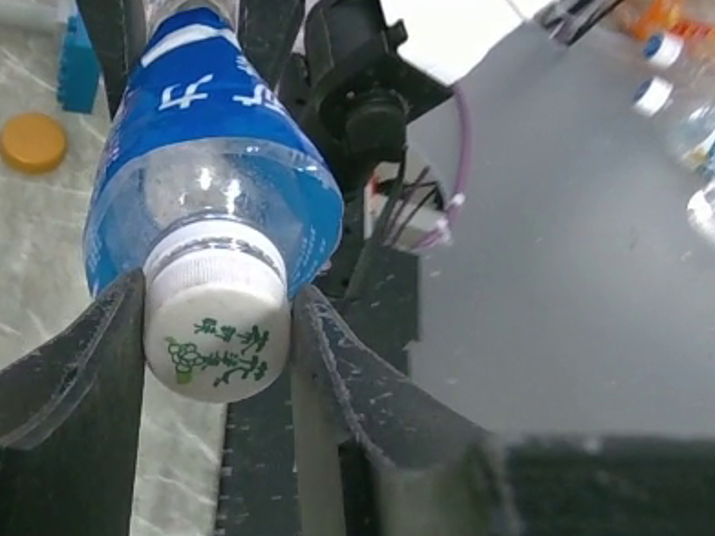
From which side should air be blown at the white cap at (216, 291) to move it toward the photo's middle, left or right? Left.
Is the horizontal gap from the white cap at (216, 291) to the left edge bigger than half the image width? No.
